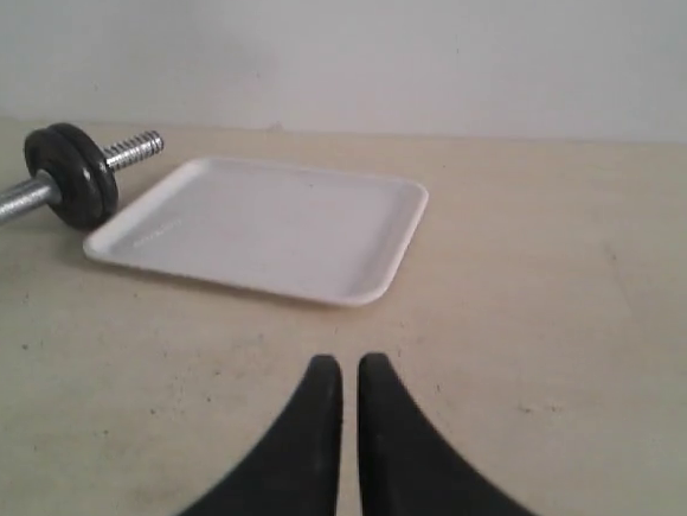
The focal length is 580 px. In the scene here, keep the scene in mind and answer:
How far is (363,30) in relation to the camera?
613mm

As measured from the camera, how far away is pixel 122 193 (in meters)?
0.585

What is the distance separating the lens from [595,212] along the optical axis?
525 mm

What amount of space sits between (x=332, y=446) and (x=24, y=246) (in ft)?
1.660

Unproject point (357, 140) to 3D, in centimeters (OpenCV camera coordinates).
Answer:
(1.6, -13.7, 67.8)

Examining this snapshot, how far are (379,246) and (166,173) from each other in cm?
26.4

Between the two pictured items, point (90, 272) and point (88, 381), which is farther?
point (90, 272)

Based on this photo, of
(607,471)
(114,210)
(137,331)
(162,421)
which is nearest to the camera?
(607,471)

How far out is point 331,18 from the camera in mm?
612

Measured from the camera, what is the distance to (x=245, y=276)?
0.460m

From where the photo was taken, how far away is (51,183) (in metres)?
0.498

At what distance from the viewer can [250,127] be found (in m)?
0.706

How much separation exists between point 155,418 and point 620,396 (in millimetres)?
273

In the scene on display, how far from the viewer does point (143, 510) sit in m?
0.300

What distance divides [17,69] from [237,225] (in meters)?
0.412

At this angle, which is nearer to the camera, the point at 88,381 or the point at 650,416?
the point at 650,416

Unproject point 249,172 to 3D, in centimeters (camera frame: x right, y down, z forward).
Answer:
(-9.9, -9.0, 61.3)

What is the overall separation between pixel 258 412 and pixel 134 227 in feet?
0.842

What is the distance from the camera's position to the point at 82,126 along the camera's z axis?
734 millimetres

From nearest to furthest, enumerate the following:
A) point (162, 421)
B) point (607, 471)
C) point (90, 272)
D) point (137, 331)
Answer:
point (607, 471)
point (162, 421)
point (137, 331)
point (90, 272)

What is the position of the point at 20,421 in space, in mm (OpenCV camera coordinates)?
(-187, 95, 349)

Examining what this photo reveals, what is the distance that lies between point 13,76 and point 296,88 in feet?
1.176

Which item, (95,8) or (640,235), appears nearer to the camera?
(640,235)
